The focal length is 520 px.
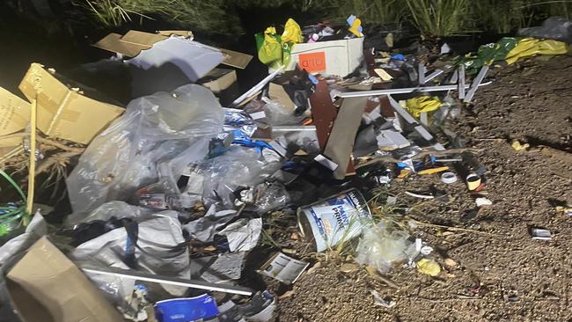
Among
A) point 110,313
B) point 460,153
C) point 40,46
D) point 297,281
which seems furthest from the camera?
point 40,46

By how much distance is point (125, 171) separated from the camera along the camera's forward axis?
3035 mm

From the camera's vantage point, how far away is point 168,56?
3904 millimetres

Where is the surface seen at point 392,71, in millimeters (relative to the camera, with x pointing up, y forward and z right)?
(732, 4277, 869)

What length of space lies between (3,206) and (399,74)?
9.83 ft

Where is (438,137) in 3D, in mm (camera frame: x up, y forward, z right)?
(161, 3602, 1054)

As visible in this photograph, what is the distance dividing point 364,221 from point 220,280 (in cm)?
81

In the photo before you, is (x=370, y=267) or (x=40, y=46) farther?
(x=40, y=46)

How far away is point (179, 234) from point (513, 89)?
8.91 feet

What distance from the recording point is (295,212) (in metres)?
3.03

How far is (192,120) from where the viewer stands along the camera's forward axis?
10.6 feet

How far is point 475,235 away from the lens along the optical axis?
110 inches

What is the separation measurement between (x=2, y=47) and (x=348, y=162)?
3.21m

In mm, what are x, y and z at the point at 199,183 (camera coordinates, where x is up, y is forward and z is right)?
(-136, 3166, -526)

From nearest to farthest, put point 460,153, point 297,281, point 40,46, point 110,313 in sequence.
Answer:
point 110,313, point 297,281, point 460,153, point 40,46

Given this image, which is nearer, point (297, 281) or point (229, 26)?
point (297, 281)

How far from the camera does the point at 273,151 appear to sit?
3385mm

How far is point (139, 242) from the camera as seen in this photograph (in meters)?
2.59

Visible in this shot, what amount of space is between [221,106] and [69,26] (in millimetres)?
2200

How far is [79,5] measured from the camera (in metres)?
4.94

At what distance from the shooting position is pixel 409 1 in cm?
477

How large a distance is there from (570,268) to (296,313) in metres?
1.36

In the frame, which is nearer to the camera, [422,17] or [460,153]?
[460,153]
